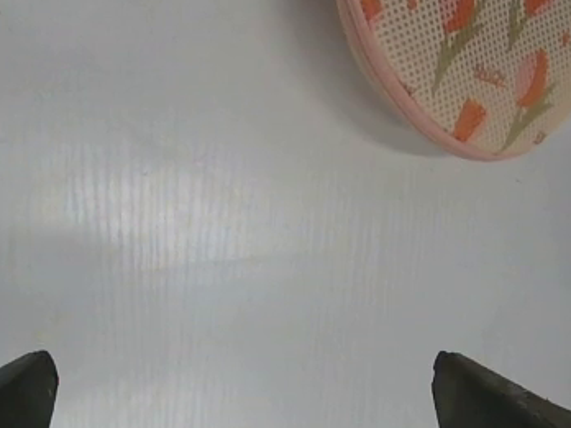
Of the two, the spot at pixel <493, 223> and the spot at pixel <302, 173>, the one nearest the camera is the spot at pixel <302, 173>.
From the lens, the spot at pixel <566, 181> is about 40.5 centimetres away.
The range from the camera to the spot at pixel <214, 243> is 29.9 centimetres.
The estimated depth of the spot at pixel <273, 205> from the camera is 31.2 centimetres.
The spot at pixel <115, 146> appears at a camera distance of 27.6 centimetres.
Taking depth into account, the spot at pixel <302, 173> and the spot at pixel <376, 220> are 5.1 centimetres apart.
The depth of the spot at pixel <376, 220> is 34.1 centimetres.
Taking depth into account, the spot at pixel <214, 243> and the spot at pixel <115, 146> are 6.2 centimetres apart.
